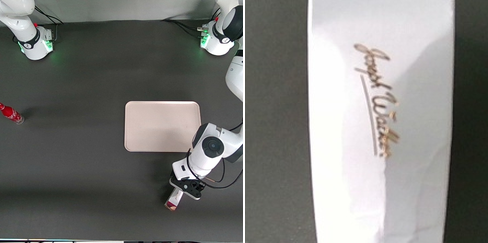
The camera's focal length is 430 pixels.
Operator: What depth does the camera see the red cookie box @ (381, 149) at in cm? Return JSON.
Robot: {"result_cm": 10.3}
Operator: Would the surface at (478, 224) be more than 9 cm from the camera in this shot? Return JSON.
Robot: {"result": true}
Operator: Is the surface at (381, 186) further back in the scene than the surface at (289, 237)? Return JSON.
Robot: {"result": false}
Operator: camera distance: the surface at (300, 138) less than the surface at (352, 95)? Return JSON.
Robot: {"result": false}
